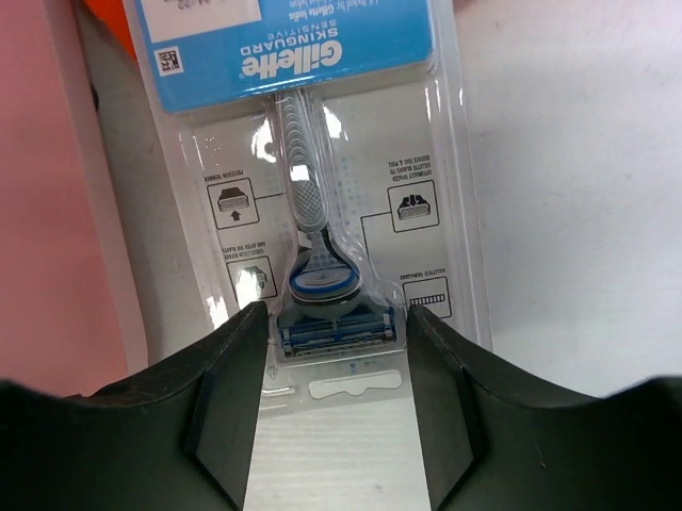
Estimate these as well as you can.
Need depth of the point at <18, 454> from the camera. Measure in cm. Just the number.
3.0
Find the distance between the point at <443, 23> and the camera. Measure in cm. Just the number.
14.6
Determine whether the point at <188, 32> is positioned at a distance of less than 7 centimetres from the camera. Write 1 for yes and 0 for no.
0
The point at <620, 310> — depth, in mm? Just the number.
172
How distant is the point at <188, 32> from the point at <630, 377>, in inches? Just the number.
8.4
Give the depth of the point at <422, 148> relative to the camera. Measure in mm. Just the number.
144
